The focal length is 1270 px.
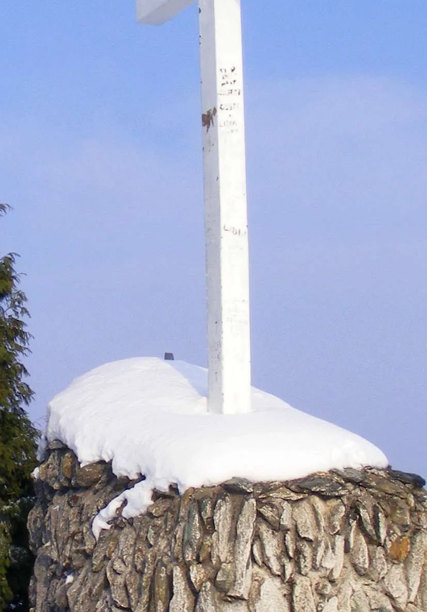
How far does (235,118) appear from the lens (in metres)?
8.48

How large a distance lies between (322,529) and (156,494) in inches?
42.2

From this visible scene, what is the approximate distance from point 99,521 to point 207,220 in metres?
2.12

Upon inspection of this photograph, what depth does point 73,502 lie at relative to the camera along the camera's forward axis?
837cm

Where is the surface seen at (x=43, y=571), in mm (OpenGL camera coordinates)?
(-1148, -1788, -8473)

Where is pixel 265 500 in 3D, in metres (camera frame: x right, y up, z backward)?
(0.30, -1.12, -7.26)

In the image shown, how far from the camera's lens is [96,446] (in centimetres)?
830

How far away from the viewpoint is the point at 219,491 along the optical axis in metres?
7.37

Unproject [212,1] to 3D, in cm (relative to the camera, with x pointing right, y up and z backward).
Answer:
(-1, 205, -869)

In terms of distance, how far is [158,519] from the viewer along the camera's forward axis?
7.59 metres

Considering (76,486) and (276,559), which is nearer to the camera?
(276,559)

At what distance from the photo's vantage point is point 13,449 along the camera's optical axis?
9.41 meters

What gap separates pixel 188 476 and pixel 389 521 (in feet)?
4.00

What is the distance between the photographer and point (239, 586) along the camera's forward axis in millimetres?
7058

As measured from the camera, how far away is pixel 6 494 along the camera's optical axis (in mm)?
9348

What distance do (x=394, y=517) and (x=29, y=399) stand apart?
3512 mm

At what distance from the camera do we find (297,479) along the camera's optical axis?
741 cm

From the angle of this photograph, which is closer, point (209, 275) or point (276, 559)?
point (276, 559)

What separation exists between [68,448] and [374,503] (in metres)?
2.29

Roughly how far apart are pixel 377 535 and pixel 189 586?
114cm
